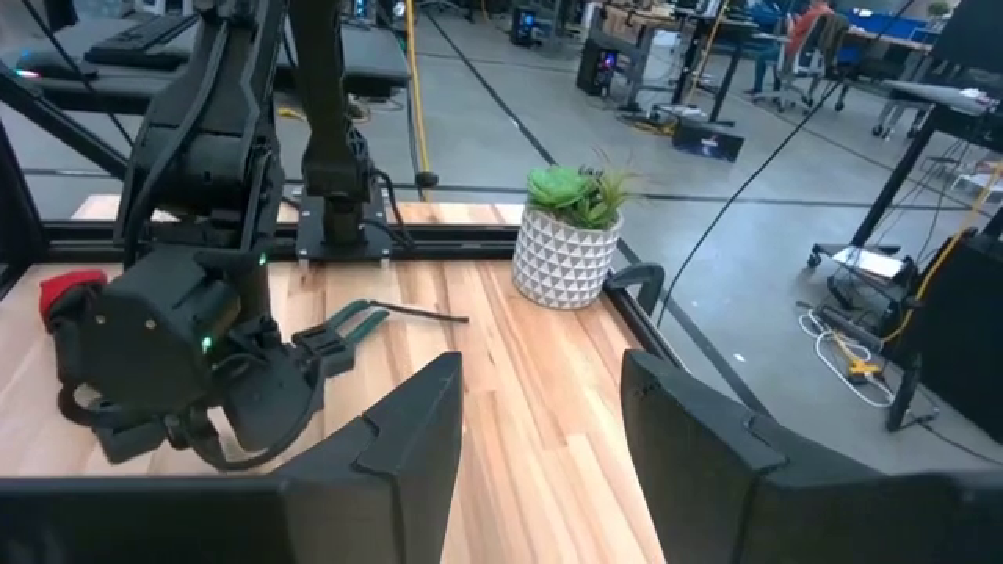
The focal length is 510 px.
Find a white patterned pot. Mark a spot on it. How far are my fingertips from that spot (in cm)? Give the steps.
Where the fingertips would meet: pixel (546, 372), depth: about 10.9 cm
White patterned pot: pixel (561, 259), depth: about 64.6 cm
Ahead = object depth - fingertip depth = 64.6 - 10.9 = 53.7 cm
Right of the fingertips: about 7.1 cm
Down from the fingertips: about -5.2 cm
Distance = sqrt(ahead^2 + right^2 + down^2) = sqrt(53.7^2 + 7.1^2 + (-5.2)^2) = 54.4 cm
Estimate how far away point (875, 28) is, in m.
5.56
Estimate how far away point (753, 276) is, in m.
2.68
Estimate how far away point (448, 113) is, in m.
4.25
